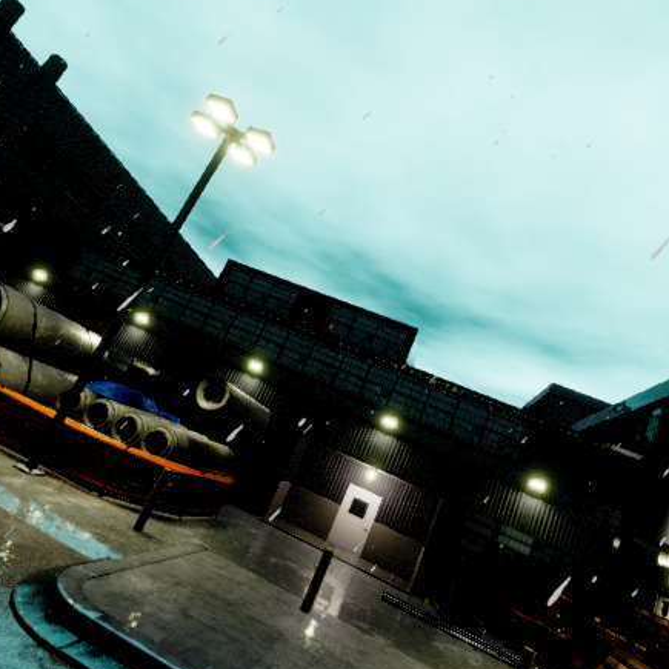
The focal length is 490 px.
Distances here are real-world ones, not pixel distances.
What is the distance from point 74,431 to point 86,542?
4.14m

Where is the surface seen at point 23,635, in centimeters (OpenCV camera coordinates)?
(-333, 323, 551)

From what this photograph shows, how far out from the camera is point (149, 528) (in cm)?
1124

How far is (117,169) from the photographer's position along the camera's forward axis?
3362cm

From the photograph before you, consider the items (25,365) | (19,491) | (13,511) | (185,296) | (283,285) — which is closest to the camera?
(13,511)

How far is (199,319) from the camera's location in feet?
74.1

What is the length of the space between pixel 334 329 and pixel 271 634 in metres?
17.6

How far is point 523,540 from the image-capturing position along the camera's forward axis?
1799 centimetres

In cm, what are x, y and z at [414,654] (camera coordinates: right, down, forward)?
(173, 686, 1074)

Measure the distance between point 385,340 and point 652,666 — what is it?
15.7 metres

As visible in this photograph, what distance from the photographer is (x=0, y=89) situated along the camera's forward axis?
24851 millimetres

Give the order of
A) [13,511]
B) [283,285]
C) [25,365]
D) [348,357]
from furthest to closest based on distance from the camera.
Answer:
[283,285]
[348,357]
[25,365]
[13,511]

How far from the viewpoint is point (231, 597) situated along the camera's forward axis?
28.5ft

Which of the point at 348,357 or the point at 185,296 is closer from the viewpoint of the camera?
the point at 348,357

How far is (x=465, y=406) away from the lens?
1976cm

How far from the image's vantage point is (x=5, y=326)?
1554 centimetres

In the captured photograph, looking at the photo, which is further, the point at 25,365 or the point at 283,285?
the point at 283,285

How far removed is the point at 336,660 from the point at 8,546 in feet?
17.2

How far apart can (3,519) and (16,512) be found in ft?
1.67

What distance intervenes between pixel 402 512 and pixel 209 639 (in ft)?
49.0

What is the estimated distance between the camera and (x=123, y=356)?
2250 centimetres

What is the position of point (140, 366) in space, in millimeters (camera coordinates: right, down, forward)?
(-8579, 1402, 22216)

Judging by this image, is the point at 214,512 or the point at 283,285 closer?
the point at 214,512
